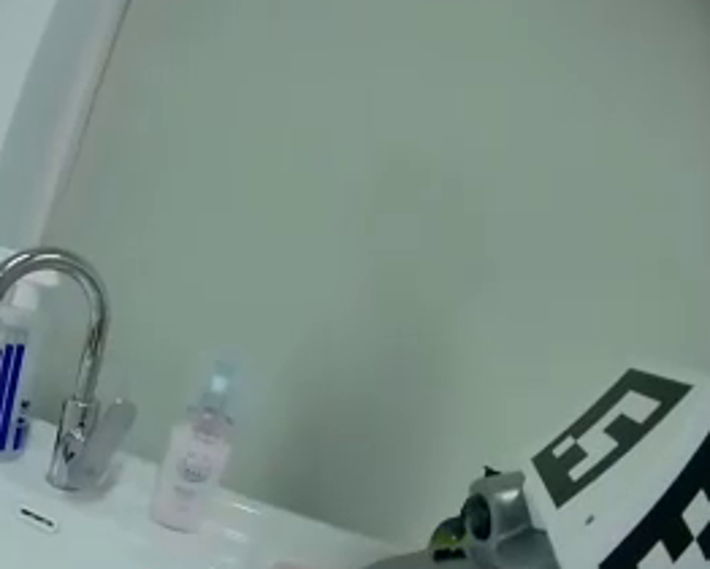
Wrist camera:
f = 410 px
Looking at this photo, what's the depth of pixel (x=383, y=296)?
706mm

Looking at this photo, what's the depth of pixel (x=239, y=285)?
653mm

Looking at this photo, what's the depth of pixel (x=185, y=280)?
633mm

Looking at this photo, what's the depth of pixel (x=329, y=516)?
634mm

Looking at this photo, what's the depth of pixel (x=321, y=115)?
733mm

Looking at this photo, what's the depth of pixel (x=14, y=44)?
476mm

